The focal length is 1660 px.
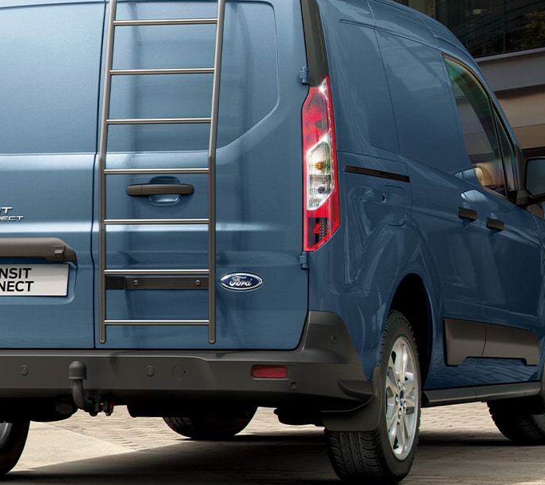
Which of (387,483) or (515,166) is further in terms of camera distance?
(515,166)

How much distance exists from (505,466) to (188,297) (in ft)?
8.22

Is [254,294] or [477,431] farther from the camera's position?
[477,431]

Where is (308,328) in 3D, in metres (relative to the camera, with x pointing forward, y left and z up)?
(7.25, -0.15, -0.37)

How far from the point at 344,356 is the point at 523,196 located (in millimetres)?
2788

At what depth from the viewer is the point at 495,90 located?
27.3 metres

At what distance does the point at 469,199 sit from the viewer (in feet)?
29.4

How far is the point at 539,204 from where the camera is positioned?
401 inches

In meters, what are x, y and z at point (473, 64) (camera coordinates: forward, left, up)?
(9.69, -1.17, 1.03)

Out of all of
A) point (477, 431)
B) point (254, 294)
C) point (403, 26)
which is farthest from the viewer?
point (477, 431)

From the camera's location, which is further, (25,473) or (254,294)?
(25,473)

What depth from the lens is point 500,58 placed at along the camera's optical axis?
89.8 ft

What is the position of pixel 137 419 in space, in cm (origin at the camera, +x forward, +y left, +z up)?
(1258, 102, -133)

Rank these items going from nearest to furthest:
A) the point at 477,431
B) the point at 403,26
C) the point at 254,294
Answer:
the point at 254,294 < the point at 403,26 < the point at 477,431

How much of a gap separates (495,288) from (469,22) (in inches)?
751

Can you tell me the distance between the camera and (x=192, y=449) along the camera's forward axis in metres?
10.1

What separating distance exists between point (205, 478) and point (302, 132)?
206 cm

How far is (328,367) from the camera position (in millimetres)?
7241

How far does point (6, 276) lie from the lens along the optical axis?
297 inches

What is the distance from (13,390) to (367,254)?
1.71m

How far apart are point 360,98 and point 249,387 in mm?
1462

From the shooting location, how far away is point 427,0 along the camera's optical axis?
28.3 metres

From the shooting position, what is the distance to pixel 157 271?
7339 mm
